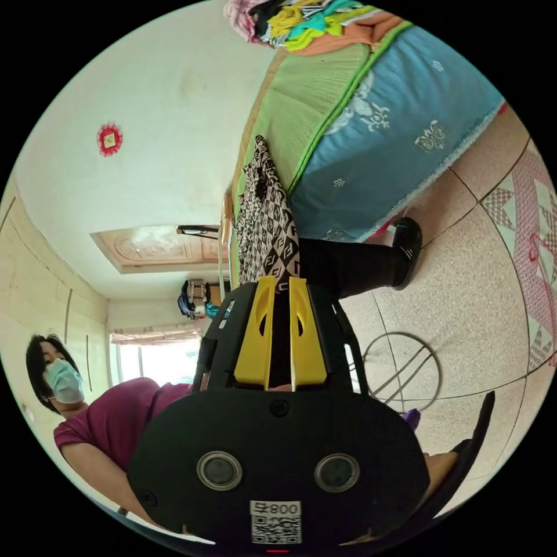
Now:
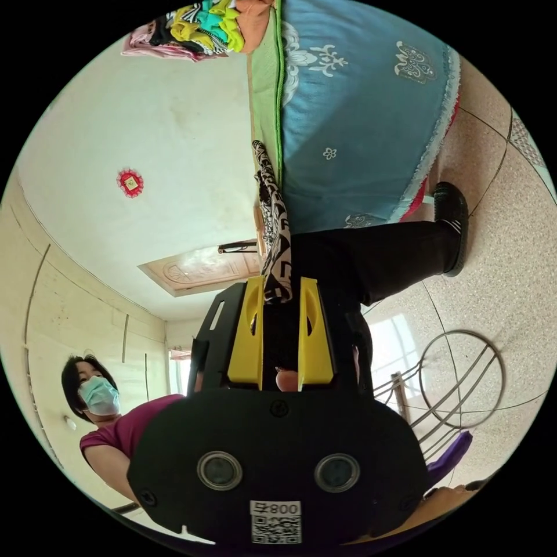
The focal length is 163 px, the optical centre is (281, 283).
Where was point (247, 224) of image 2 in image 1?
[213, 209]
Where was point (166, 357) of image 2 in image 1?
[107, 340]
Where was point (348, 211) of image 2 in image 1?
[332, 226]
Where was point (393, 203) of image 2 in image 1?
[365, 228]
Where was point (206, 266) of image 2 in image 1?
[159, 245]
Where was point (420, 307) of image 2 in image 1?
[366, 310]
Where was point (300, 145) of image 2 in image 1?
[319, 168]
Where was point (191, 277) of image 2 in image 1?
[142, 254]
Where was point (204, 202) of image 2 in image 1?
[176, 178]
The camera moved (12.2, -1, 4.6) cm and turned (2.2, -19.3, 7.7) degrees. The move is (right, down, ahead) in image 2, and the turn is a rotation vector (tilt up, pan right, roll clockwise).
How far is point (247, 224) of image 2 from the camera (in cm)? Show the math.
Match in image 1: (213, 209)
Lens distortion: too large to triangulate
Depth by eye ≈ 189.1 cm
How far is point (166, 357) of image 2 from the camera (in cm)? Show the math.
Match in image 1: (107, 340)
Lens distortion: too large to triangulate
Depth by eye ≈ 354.8 cm
